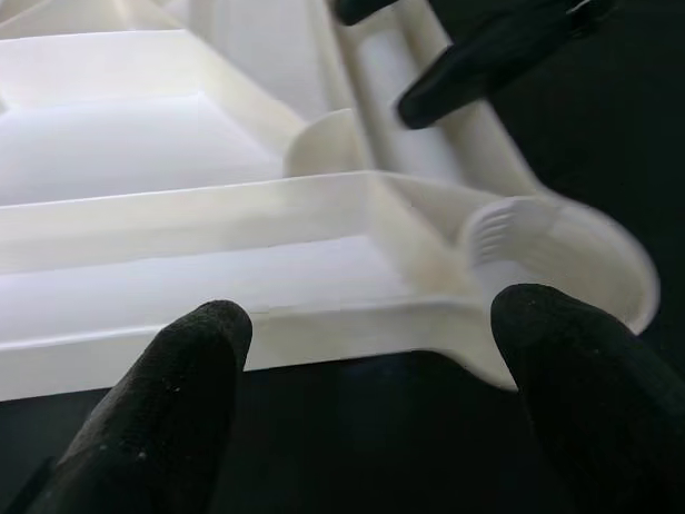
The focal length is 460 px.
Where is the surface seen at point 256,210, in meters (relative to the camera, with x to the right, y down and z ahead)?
(-0.033, -0.017, 0.172)

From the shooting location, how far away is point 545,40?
159 mm

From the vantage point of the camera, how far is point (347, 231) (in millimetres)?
187

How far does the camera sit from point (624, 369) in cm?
6.4

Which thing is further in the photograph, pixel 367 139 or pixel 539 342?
pixel 367 139

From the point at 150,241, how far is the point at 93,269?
0.027m

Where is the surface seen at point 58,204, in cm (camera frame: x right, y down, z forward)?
(-10.1, -1.9, 16.0)

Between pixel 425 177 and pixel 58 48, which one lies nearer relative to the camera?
pixel 425 177

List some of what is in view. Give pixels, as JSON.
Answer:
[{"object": "socket", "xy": [563, 262]}]

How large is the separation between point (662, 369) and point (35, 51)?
274mm

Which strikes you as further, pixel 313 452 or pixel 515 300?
pixel 313 452

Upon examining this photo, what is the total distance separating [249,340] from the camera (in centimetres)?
10.3

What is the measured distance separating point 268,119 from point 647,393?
185 mm

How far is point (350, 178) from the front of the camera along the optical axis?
0.555ft

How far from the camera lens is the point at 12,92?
0.749 feet

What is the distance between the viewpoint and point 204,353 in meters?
0.077

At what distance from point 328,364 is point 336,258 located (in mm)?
46

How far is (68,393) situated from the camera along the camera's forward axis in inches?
5.97
